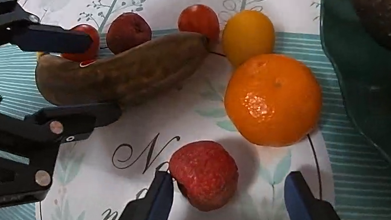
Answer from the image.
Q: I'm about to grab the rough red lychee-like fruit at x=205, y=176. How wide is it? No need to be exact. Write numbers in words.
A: one inch
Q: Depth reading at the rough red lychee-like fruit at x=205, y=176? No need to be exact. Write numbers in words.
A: four inches
